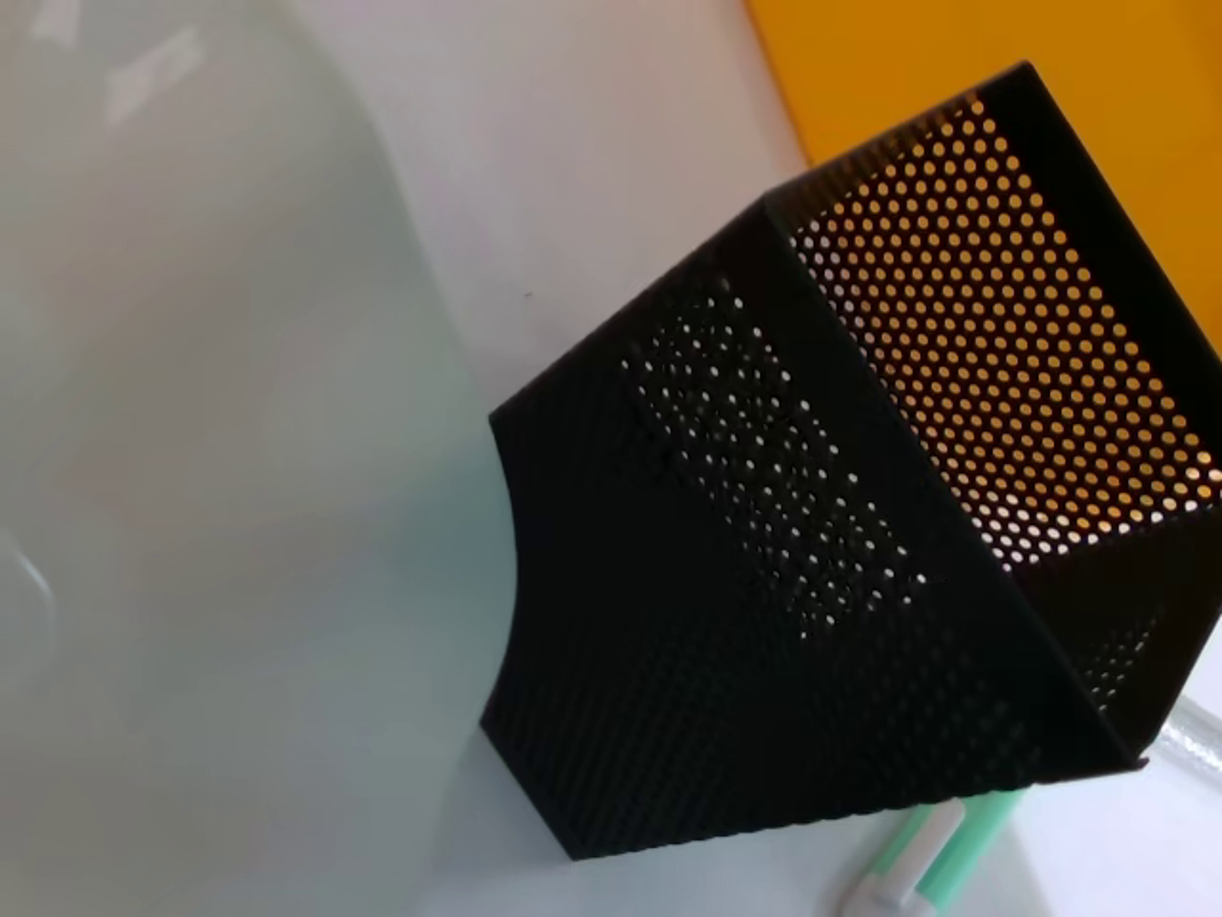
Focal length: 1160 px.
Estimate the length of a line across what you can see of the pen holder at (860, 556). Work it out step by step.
Actual size ≈ 12.8 cm
Edge pixels: (508, 766), (1195, 324)
Size in pixels = sqrt((1195 - 508)^2 + (766 - 324)^2) = 817 px
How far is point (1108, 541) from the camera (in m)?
0.185
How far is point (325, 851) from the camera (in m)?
0.180
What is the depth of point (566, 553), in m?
0.165
